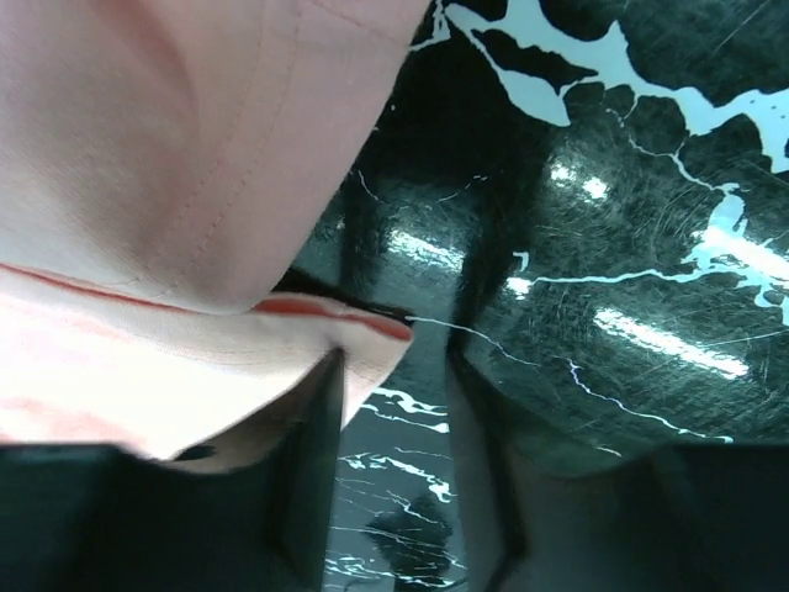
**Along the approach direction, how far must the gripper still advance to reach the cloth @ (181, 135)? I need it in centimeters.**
0.7 cm.

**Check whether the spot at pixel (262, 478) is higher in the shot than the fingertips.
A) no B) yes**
A)

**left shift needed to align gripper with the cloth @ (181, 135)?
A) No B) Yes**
B)

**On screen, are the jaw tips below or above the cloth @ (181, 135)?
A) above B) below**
B)

